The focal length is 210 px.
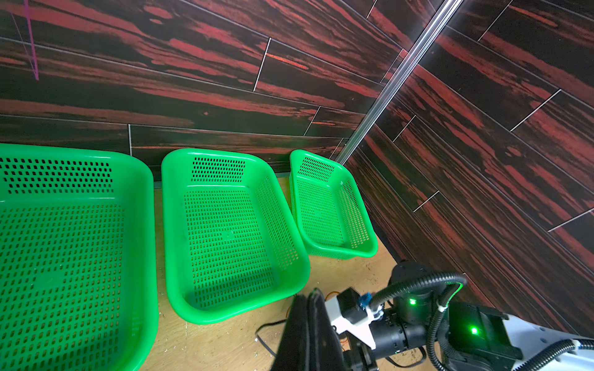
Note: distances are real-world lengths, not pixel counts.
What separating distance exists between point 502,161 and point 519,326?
0.435m

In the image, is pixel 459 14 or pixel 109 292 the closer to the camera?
pixel 109 292

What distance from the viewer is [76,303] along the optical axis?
323mm

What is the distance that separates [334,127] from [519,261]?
64.7cm

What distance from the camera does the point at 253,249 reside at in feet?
1.712

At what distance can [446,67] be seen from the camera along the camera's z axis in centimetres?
63.9

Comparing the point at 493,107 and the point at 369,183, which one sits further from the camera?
the point at 369,183

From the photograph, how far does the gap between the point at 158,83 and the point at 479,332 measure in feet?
2.097

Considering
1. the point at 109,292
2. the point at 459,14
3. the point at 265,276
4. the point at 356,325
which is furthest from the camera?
the point at 459,14

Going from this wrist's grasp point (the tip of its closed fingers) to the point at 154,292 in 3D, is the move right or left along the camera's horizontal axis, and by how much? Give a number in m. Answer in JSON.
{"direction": "left", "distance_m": 0.220}

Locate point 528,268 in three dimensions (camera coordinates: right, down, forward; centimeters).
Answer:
(58.7, 19.7, 54.9)

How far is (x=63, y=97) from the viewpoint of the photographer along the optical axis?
0.328 m

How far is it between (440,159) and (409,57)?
13.14 inches

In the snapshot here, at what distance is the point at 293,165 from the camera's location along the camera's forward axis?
666 mm

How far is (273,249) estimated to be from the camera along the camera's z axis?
533 mm

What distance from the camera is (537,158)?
51.7cm

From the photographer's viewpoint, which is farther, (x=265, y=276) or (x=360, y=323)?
(x=265, y=276)

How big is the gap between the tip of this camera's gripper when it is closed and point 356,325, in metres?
0.210

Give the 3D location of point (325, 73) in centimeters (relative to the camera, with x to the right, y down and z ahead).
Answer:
(5.0, -28.8, 55.7)

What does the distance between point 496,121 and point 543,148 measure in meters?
0.116

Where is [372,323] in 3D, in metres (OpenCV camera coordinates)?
(0.103, 0.196, 0.323)

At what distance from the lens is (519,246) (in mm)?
558

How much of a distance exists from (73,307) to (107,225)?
0.451ft

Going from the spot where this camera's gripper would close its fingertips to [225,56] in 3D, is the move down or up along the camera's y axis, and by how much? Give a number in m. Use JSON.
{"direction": "up", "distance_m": 0.288}

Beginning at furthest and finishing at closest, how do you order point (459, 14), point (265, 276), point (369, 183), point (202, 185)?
point (369, 183), point (459, 14), point (202, 185), point (265, 276)

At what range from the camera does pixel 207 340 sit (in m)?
0.375

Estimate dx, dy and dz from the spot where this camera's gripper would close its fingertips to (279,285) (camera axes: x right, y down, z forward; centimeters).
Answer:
(-6.3, 16.1, 39.4)
